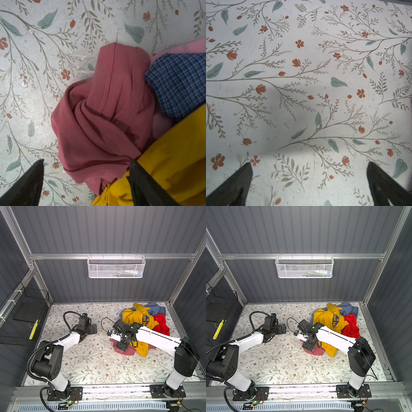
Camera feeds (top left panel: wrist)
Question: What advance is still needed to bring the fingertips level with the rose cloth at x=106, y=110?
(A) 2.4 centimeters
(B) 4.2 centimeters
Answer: (B) 4.2 centimeters

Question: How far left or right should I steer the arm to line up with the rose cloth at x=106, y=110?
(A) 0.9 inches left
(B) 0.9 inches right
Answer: (B) 0.9 inches right

